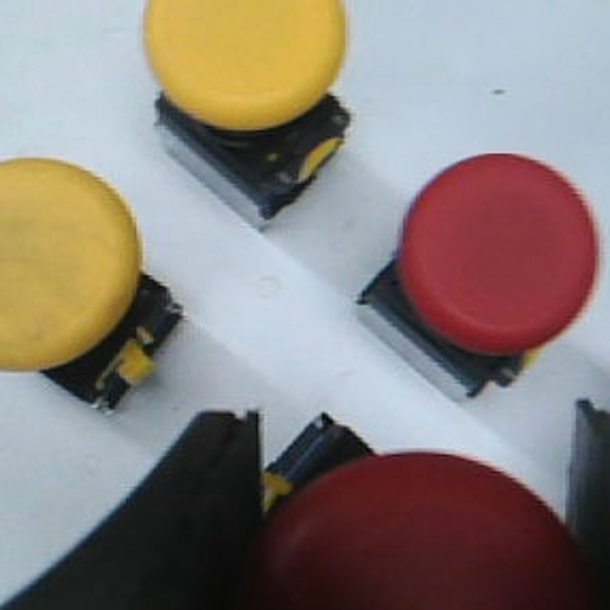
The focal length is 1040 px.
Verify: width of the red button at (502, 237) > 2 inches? No
